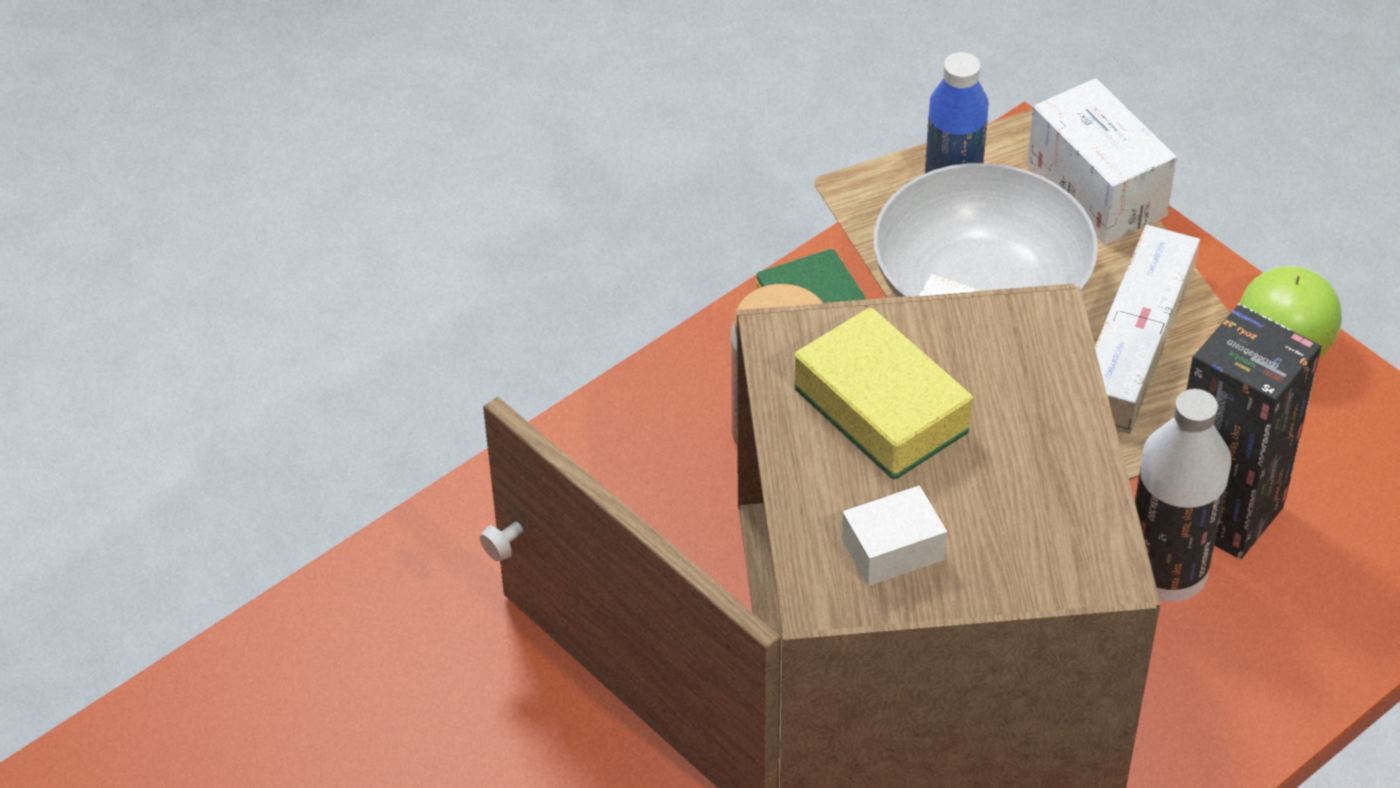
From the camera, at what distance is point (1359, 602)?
2.148 meters

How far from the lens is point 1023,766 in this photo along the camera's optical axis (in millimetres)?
1993

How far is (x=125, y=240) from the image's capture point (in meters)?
3.732

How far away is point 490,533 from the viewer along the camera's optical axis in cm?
204.0

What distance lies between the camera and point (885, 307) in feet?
6.709

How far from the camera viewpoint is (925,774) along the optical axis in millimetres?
1989

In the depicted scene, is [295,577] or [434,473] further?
[434,473]

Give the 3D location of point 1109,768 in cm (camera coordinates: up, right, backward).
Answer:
(-27.0, 29.5, -200.6)

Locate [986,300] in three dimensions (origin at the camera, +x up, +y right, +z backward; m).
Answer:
(0.069, 0.211, -2.048)

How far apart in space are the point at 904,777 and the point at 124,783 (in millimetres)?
574

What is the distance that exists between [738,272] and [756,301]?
59.43 inches

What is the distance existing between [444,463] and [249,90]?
0.754 metres

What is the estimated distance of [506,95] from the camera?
3909 millimetres

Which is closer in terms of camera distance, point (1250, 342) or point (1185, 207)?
point (1250, 342)

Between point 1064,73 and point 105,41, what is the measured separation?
1369mm

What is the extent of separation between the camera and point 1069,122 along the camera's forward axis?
7.858 ft

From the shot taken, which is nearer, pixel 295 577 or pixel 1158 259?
pixel 295 577
